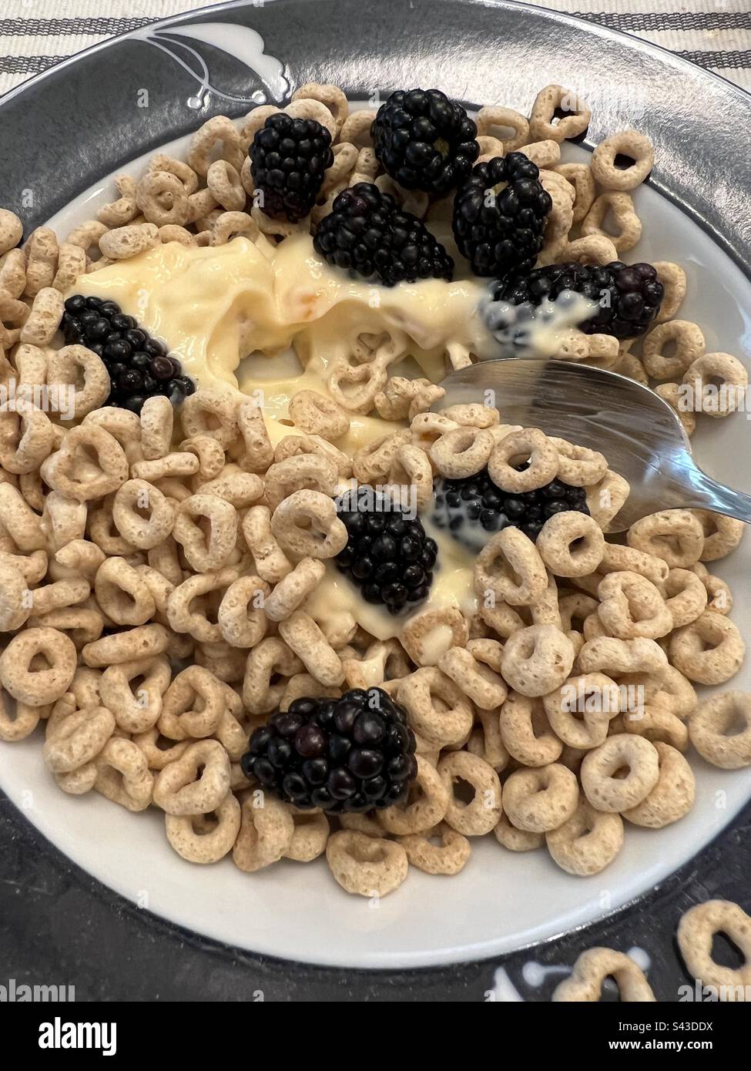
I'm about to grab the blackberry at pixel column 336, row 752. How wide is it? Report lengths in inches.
0.7 in
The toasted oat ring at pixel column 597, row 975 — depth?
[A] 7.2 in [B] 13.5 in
A
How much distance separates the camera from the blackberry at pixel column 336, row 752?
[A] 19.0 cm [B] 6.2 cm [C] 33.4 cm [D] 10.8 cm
A
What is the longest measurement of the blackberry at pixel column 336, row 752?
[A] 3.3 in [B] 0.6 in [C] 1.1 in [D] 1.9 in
C
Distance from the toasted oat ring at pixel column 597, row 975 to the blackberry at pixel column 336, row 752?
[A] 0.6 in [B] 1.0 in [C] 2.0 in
C
